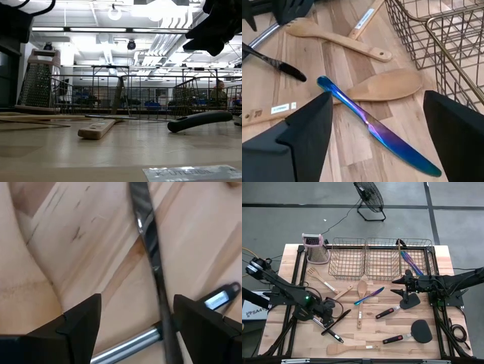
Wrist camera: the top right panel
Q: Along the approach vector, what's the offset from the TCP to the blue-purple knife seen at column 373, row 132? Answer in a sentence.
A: Counting only the direction the gripper points, the blue-purple knife seen at column 373, row 132 is ahead of the jaw tips by 14.7 centimeters.
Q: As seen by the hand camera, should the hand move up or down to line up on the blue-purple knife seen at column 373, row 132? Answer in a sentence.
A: In this camera frame, the fingers aim at the blue-purple knife seen at column 373, row 132 once they move down.
